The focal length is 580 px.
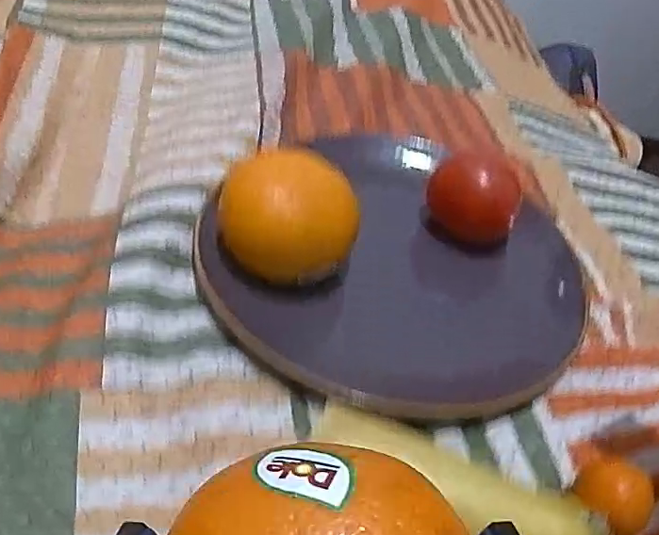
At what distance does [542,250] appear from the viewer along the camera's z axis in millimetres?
302

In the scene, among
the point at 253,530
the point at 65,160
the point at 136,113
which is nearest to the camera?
the point at 253,530

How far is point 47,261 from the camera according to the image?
0.866 feet

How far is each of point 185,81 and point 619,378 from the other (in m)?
0.34

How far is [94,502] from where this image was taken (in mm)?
175

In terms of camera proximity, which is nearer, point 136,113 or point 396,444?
point 396,444

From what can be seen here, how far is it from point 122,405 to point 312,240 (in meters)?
0.10

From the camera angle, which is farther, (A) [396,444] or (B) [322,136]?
(B) [322,136]

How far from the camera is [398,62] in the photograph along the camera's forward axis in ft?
1.55

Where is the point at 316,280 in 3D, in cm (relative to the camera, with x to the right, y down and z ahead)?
(-0.6, 0.6, 26.2)

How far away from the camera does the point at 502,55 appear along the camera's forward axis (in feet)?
1.85

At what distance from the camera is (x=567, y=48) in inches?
55.15

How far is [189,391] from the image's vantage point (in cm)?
21.7

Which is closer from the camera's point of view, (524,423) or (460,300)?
(524,423)

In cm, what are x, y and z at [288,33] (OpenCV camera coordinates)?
(-3.3, -19.8, 45.7)

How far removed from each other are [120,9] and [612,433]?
1.486 ft

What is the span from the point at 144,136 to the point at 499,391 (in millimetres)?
265

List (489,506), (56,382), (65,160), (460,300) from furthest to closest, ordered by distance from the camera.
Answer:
(65,160) > (460,300) > (56,382) > (489,506)

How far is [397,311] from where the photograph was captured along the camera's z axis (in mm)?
264

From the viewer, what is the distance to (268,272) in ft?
0.82

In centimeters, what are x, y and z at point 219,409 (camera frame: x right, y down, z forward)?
(-4.2, 5.3, 21.3)

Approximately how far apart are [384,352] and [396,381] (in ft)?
0.06

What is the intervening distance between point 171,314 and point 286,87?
8.34 inches
